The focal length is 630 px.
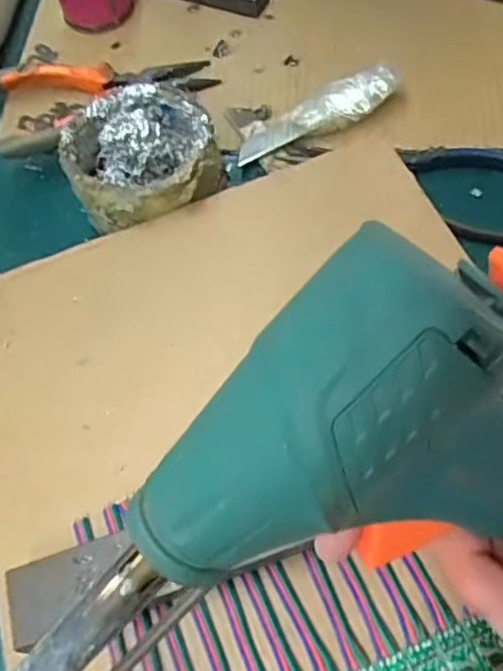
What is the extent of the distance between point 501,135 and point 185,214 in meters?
0.210

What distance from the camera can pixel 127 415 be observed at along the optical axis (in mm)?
302

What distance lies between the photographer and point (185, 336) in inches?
12.63

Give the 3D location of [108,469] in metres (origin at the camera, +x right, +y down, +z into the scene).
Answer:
(-0.064, 0.060, 0.288)

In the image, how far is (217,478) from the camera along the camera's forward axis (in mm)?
131

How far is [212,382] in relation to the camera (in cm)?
30.8

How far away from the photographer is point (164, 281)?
33.7 centimetres

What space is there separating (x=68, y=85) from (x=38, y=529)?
0.310 metres

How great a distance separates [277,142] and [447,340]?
0.321 metres

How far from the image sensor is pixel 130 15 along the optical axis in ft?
1.622

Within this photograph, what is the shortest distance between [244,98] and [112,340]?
22.1 centimetres

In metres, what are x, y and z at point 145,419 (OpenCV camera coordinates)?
(-0.049, 0.039, 0.300)

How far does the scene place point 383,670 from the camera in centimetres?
23.6

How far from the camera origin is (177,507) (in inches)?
5.31

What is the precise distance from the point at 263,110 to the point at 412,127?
0.100 metres

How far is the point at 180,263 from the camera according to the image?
33.9 centimetres

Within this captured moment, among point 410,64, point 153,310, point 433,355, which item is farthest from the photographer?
point 410,64

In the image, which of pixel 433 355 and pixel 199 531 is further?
pixel 199 531

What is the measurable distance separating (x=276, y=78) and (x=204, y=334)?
0.741 ft

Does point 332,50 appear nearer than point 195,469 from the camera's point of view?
No

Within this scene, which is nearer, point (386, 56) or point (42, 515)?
point (42, 515)

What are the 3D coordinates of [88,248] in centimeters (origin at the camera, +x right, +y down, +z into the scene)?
(-8.9, -4.7, 34.7)

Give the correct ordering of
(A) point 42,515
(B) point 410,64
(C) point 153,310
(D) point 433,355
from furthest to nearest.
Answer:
(B) point 410,64
(C) point 153,310
(A) point 42,515
(D) point 433,355
